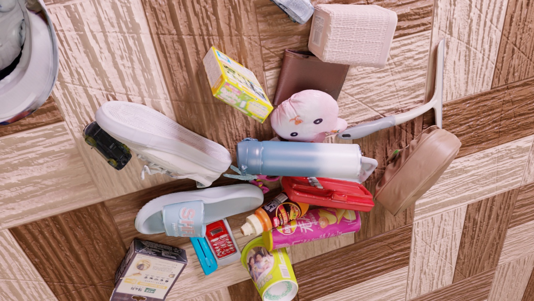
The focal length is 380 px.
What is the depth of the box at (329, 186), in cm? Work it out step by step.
Edge pixels: (282, 188), (372, 195)
True size across the line of sight: about 18.1 cm
Size in the image = sqrt((372 - 282)^2 + (195 - 188)^2) = 90 px
Depth = focal length * true size / size in the image = 380 * 18.1 / 90 = 76.4 cm
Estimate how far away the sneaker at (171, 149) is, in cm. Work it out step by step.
Edge pixels: (95, 113), (218, 178)
True size across the line of sight: about 23.4 cm
Size in the image = sqrt((218 - 95)^2 + (178 - 113)^2) = 139 px
Depth = focal length * true size / size in the image = 380 * 23.4 / 139 = 64.0 cm
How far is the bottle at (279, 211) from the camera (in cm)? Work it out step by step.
Edge pixels: (243, 235), (308, 204)
True size across the line of sight: about 14.4 cm
Size in the image = sqrt((308 - 243)^2 + (235 - 204)^2) = 72 px
Depth = focal length * true size / size in the image = 380 * 14.4 / 72 = 76.0 cm
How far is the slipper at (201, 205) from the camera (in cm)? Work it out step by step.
Edge pixels: (134, 221), (261, 204)
True size across the line of sight: about 24.2 cm
Size in the image = sqrt((261 - 134)^2 + (221 - 204)^2) = 128 px
Depth = focal length * true size / size in the image = 380 * 24.2 / 128 = 71.8 cm
